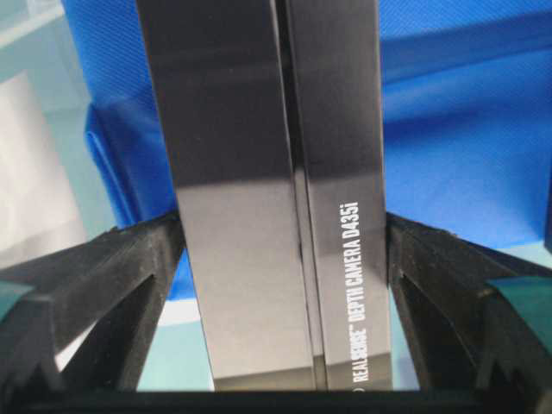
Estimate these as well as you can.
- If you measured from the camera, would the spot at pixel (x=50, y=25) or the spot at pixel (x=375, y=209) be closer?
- the spot at pixel (x=375, y=209)
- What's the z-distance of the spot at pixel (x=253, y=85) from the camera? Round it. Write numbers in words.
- five inches
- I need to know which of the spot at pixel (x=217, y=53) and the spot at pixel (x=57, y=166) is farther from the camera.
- the spot at pixel (x=57, y=166)
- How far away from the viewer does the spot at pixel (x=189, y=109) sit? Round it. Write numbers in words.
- five inches
